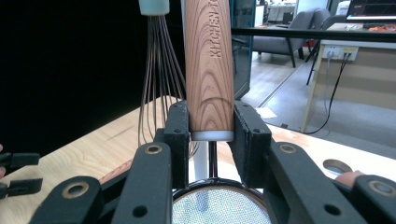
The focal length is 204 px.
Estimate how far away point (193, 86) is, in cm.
9.7
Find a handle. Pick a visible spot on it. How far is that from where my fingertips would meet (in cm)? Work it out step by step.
Where the fingertips would meet: pixel (213, 123), depth ~ 11.2 cm
Handle: pixel (208, 60), depth ~ 9.5 cm
Forward = object depth - fingertip depth = 9.5 - 11.2 = -1.7 cm
Right of the fingertips ~ -0.4 cm
Down from the fingertips ~ -3.0 cm
Straight-line distance = sqrt(forward**2 + right**2 + down**2) = sqrt((-1.7)**2 + (-0.4)**2 + (-3.0)**2) = 3.5 cm
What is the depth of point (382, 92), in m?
1.218
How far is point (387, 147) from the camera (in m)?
1.428
